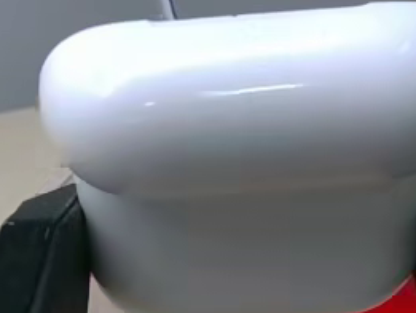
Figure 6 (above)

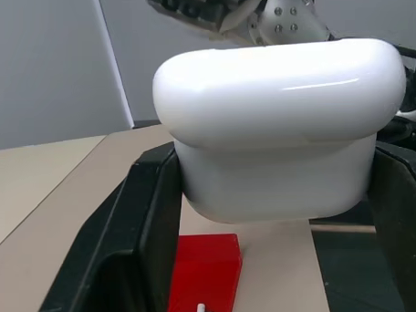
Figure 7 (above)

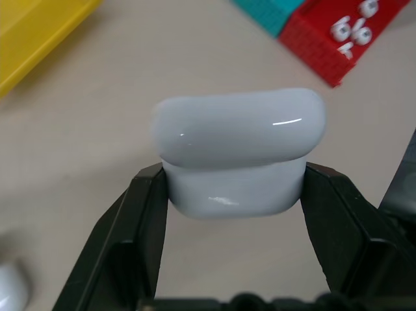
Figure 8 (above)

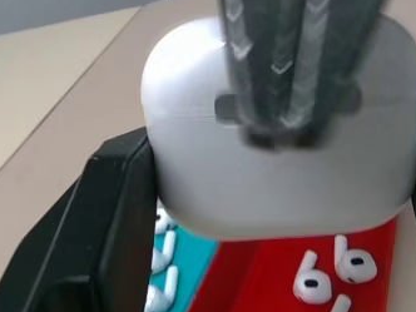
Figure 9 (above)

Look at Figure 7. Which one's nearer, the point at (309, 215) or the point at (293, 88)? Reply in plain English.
The point at (293, 88) is in front.
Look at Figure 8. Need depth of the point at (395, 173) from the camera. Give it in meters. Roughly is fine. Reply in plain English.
I'd estimate 0.22 meters.
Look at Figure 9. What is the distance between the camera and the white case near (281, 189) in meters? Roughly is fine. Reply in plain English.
I'd estimate 0.09 meters.
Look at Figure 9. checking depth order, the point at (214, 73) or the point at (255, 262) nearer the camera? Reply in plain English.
Pretty sure it's the point at (214, 73).
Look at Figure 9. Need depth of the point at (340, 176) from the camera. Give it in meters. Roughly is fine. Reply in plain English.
The point at (340, 176) sits about 0.09 meters away.
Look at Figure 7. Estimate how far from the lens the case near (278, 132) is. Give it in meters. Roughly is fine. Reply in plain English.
0.07 meters from the camera.
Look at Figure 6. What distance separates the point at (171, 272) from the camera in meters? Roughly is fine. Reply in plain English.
The depth is 0.09 meters.
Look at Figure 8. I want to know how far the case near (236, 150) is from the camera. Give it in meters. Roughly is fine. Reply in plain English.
0.07 meters.
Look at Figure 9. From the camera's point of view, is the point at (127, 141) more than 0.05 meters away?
yes
